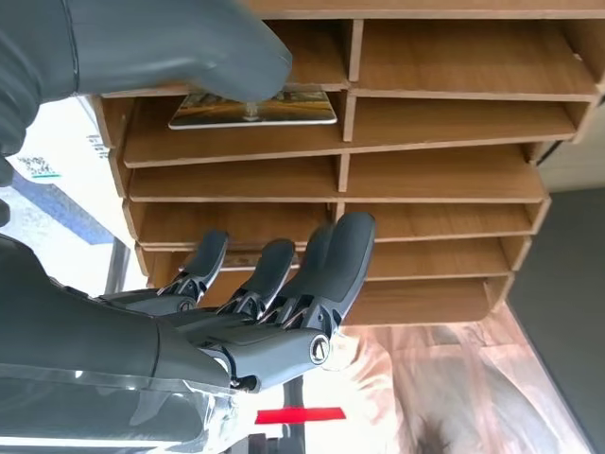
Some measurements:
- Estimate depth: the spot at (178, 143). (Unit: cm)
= 18.0
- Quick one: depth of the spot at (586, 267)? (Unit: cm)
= 27.9
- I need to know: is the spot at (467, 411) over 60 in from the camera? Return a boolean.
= False
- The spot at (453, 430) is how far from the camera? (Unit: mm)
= 683
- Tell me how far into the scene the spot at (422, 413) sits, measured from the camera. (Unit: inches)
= 27.8
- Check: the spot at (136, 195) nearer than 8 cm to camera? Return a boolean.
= False
